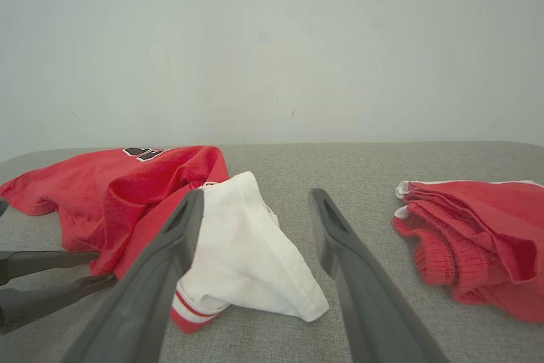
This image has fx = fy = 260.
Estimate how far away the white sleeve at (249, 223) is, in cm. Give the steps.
Actual span ≈ 10.3 cm
Opposite edges: (249, 172), (250, 308)
Apparent span = √((250 - 249)² + (308 - 172)²) = 136 px
Distance = focal length × actual span / apparent span = 260 × 10.3 / 136 = 19.7 cm
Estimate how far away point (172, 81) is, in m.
0.569
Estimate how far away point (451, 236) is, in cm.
18.2
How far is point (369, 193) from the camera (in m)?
0.291
